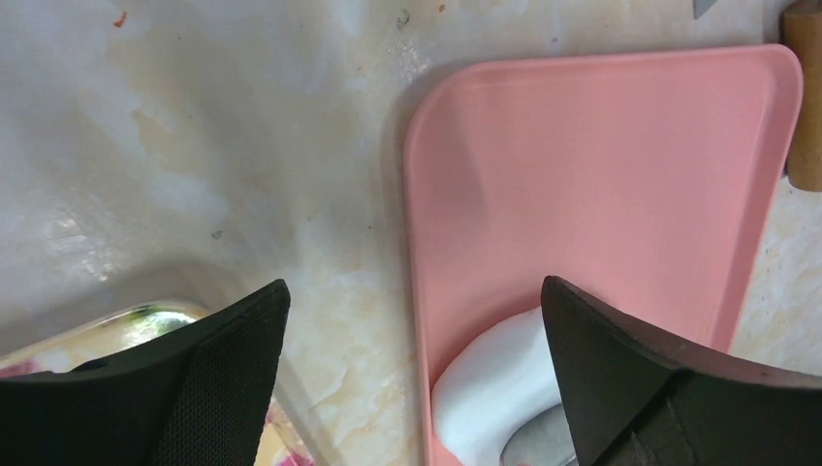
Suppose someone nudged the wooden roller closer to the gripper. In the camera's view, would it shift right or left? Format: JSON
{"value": "left"}
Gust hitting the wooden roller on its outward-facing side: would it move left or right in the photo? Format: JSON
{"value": "left"}
